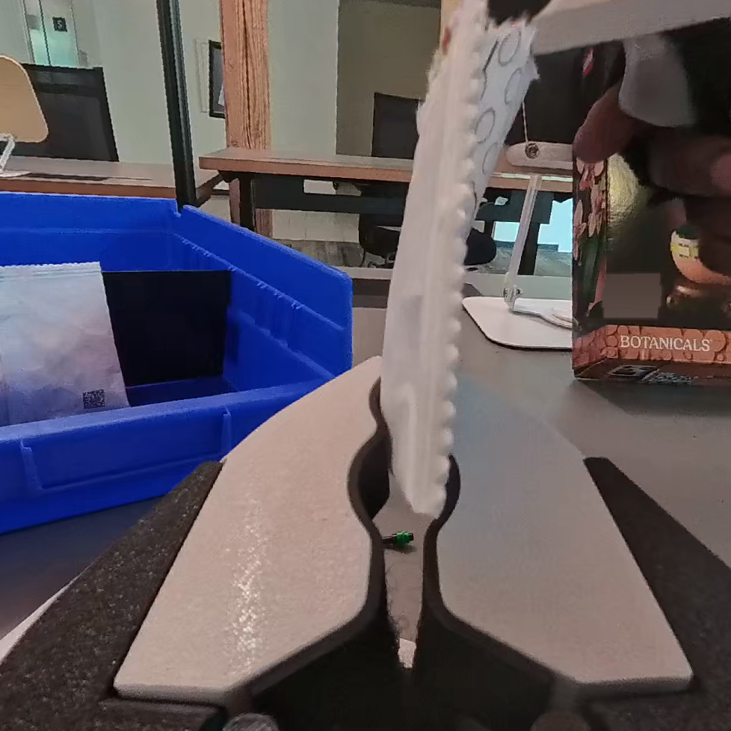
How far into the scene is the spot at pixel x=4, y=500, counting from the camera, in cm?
It's roughly 23.1 cm from the lens.

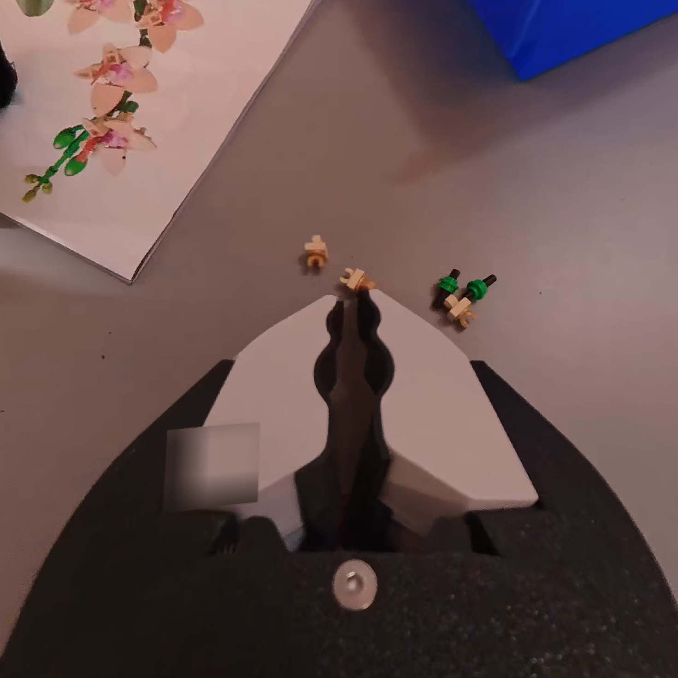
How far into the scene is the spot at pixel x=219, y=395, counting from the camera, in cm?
It's roughly 8.6 cm from the lens.

